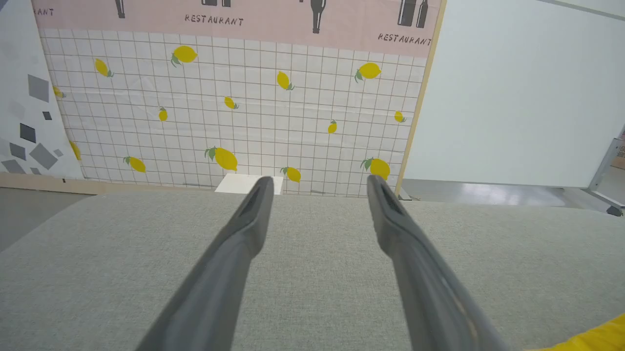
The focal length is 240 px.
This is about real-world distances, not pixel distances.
I'm wondering how far the point at x=319, y=14 is from the point at x=300, y=104.
The distance is about 27.8 cm.
Tell me how far into the scene the lemon-patterned wall panel @ x=273, y=132 sits, measured from the camera.
Approximately 87.0 cm.
What's the camera's distance to the point at x=373, y=169?
The camera is 93.7 cm from the point at x=373, y=169.
